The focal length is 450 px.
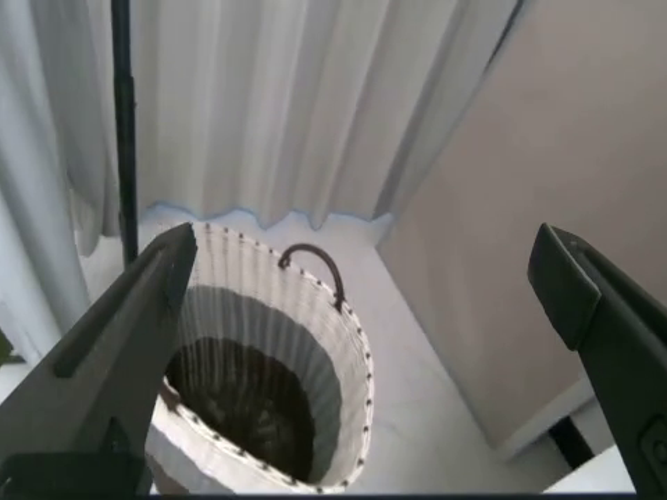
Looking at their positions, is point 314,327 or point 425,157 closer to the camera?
point 314,327

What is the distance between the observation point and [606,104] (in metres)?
0.934

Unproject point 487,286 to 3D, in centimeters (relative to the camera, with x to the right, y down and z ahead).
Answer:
(41.8, 10.0, 122.5)

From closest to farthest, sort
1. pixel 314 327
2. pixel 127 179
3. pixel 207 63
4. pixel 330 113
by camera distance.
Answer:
1. pixel 127 179
2. pixel 314 327
3. pixel 207 63
4. pixel 330 113

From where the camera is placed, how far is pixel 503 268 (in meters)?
1.179

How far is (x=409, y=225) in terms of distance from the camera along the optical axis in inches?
60.61

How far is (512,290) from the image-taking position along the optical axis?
115.4 centimetres

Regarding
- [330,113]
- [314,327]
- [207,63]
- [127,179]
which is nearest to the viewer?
[127,179]

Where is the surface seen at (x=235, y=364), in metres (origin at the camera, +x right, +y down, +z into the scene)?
(-0.230, 0.269, 1.052)

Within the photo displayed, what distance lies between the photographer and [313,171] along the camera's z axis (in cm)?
157.5

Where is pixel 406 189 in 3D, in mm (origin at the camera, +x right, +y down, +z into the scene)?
(276, -230, 1707)

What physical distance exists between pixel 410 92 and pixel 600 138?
71.2cm

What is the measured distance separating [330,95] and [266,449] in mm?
1024

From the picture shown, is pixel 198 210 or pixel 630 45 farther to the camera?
pixel 198 210

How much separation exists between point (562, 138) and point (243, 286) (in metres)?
0.793

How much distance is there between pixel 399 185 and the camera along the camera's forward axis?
1734 mm

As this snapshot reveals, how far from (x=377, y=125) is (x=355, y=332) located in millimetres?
1008

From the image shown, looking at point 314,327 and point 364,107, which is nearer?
point 314,327

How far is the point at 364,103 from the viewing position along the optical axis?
4.869 feet

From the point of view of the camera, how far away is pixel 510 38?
117.7 centimetres

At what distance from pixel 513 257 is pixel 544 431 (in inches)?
16.63

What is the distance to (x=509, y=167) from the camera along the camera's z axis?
3.841ft

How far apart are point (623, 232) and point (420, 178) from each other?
80.3cm
